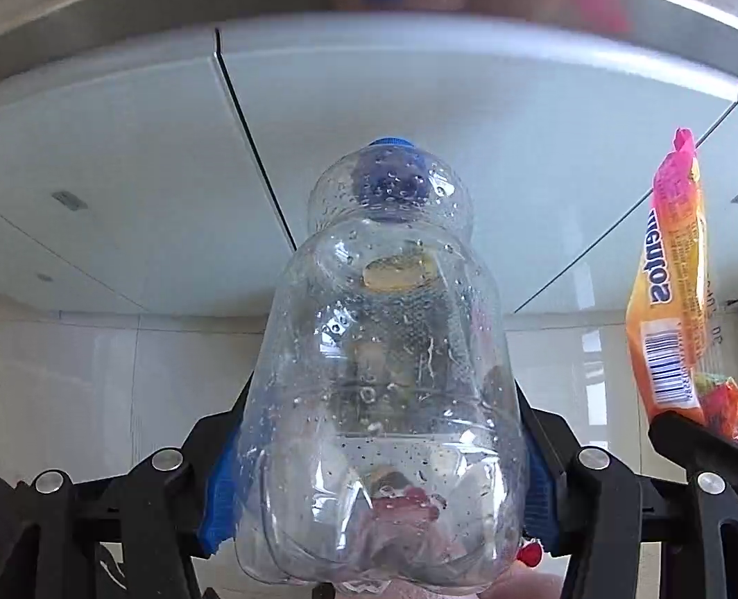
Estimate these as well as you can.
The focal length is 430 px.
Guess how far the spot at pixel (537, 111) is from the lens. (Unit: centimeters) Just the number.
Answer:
25.1
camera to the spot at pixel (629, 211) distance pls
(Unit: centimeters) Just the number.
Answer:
39.0
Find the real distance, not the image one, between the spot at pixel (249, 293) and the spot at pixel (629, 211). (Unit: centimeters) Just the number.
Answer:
56.8
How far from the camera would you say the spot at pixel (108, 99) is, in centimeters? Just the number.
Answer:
22.7
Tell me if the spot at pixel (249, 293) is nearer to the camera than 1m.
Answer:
yes
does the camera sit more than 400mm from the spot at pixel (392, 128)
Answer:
no
